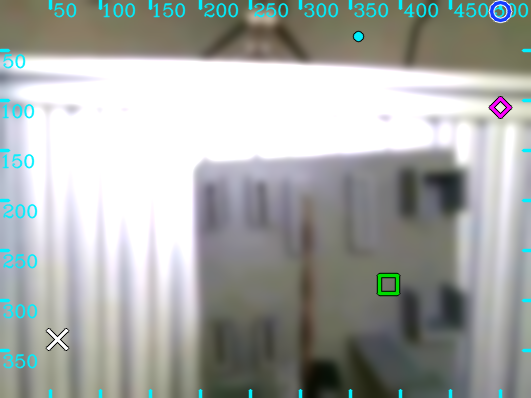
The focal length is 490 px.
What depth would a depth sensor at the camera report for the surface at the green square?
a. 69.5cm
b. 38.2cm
b
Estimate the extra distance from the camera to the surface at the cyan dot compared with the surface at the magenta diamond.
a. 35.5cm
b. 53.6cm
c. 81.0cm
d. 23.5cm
c
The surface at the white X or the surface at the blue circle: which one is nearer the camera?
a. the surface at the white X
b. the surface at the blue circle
a
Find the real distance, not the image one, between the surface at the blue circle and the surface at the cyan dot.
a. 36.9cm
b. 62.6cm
a
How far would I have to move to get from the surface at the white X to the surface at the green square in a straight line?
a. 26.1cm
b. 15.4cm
a
